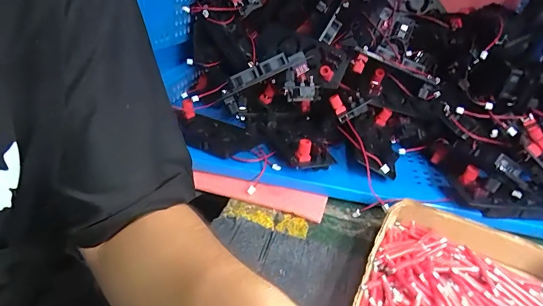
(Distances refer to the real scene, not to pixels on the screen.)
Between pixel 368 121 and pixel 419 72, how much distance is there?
0.099 metres

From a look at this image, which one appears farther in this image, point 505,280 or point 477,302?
point 505,280

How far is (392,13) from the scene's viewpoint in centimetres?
56.2

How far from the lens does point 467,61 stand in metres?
0.544

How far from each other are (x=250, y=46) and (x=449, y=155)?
0.312 meters

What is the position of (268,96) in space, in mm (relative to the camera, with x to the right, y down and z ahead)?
(-4, -82, 541)

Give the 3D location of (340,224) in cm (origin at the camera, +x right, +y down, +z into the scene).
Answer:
(7.8, 8.0, 42.5)

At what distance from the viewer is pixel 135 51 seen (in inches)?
10.80

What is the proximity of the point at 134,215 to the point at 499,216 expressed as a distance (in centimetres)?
39.4

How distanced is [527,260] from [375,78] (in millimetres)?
299

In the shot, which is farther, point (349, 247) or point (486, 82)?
point (486, 82)

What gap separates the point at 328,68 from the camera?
0.516 m

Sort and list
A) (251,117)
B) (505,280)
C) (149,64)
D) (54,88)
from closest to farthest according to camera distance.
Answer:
(54,88), (149,64), (505,280), (251,117)

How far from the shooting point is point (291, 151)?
1.556 ft

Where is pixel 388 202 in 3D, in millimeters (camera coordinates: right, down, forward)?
(134, 57, 427)

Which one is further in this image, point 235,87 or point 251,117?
point 251,117

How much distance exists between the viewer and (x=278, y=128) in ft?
1.701

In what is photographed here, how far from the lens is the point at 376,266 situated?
0.327m

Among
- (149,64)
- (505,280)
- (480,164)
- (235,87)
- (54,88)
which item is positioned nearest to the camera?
(54,88)

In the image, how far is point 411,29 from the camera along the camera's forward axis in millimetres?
570

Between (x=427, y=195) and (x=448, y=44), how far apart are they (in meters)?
0.252

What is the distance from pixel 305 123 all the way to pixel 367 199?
17.6cm

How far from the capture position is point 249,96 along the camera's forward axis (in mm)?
551
